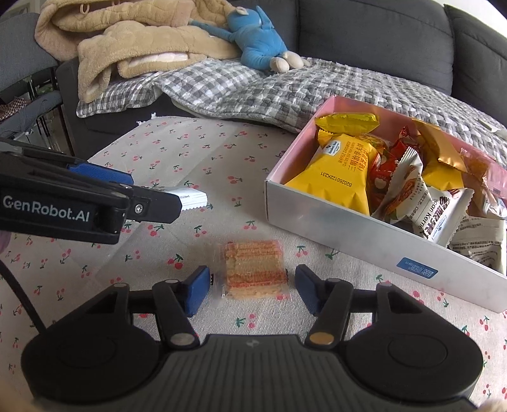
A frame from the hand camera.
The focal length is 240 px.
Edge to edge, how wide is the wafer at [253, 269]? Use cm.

3.5 centimeters

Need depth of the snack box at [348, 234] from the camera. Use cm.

15.7 centimeters

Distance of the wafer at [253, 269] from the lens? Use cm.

13.7 centimeters

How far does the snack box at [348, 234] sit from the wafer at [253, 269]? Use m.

0.073 meters

